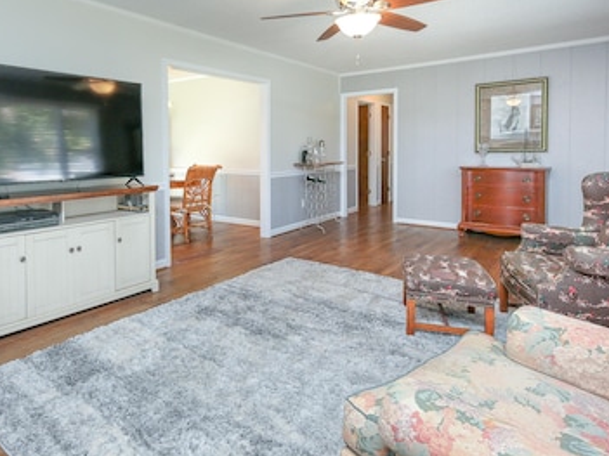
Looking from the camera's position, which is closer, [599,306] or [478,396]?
[478,396]

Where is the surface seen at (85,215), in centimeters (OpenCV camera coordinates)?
(-171, -10, 352)

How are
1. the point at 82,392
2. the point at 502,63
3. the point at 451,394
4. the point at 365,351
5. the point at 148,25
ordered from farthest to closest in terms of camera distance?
the point at 502,63 → the point at 148,25 → the point at 365,351 → the point at 82,392 → the point at 451,394

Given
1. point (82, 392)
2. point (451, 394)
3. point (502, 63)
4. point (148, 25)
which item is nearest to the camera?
point (451, 394)

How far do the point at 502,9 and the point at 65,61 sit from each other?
3740mm

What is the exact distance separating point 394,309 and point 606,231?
147 cm

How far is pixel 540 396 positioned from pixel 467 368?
22 centimetres

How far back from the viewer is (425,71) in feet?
22.5

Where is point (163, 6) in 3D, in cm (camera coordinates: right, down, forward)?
(-118, -184, 383)

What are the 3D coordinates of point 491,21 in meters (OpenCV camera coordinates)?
(1.77, -1.99, 4.79)

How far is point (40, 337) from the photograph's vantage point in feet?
9.36

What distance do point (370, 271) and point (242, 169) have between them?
340cm

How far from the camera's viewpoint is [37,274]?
295 centimetres

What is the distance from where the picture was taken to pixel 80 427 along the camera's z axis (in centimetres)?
192

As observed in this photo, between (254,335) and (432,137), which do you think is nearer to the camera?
(254,335)

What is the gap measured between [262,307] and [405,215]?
4309 mm

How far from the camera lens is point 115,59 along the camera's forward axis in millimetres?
3872

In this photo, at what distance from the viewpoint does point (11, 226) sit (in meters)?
2.80

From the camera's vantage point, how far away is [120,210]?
3761 millimetres

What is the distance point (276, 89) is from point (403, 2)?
3.24m

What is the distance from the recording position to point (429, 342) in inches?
115

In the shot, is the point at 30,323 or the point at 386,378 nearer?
the point at 386,378

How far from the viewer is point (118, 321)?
3121 millimetres
